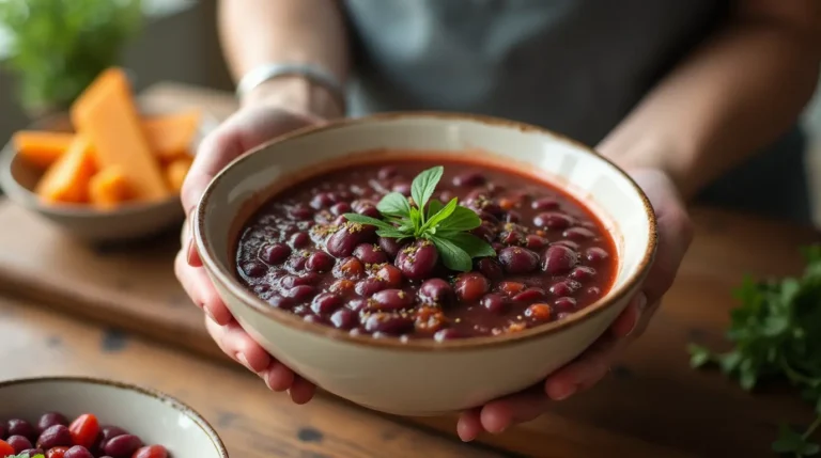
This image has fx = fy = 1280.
How long is the bowl rim at pixel (x=422, y=342) in actual size?
a. 49cm b. 11cm c. 19cm d. 30cm
=> c.
Determine the length of the kidney bean at pixel (x=388, y=324). Give it in cm. Round it.
=> 2cm
What's farther from the viewpoint: the bowl rim at pixel (x=422, y=342) or the silver bracelet?
a. the silver bracelet b. the bowl rim
=> a.
how long is the thing, the bowl of red berry at pixel (x=424, y=254)
a. 31cm b. 9cm c. 14cm d. 21cm
=> d.
